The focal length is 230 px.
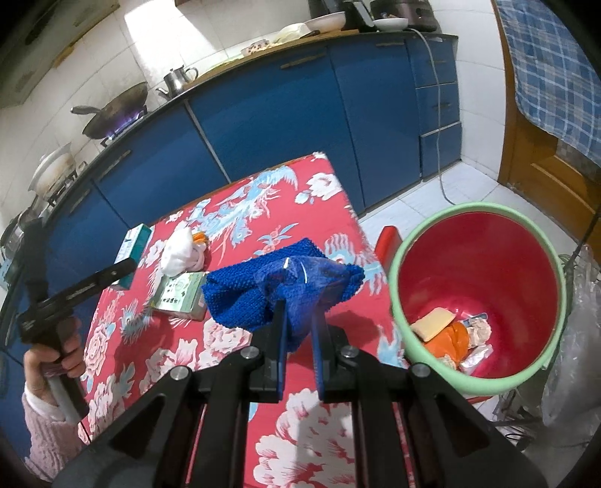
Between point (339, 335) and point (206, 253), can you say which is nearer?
point (339, 335)

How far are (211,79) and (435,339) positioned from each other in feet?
2.663

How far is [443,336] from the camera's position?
1.123 feet

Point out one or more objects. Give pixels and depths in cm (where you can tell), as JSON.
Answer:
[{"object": "lit burner", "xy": [125, 124], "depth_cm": 58.3}, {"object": "blue knitted cloth", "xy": [263, 297], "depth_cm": 12.4}, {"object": "clear plastic bag", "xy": [575, 330]}, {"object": "green-white box", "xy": [180, 297], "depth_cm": 25.0}, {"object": "kettle", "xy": [177, 81], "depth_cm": 69.0}, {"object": "orange scrap", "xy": [201, 237]}]

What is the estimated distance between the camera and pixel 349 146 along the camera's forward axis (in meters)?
0.785

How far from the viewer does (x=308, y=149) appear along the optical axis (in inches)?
28.94

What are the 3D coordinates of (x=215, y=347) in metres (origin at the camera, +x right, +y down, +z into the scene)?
(-0.088, 0.105, 0.217)

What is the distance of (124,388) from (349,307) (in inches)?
12.90

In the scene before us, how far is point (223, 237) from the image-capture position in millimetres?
341

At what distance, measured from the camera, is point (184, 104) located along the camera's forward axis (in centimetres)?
49.3

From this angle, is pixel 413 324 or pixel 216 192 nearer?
pixel 413 324

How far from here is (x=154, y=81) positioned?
702 millimetres

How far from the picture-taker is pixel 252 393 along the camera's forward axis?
0.211 feet

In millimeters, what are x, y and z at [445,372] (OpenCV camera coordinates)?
(126, 107, 147)

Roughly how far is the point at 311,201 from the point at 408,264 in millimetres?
162

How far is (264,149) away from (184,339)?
2.011ft

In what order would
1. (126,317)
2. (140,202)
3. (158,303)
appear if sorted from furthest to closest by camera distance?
(140,202) > (126,317) > (158,303)

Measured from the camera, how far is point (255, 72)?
51.2cm
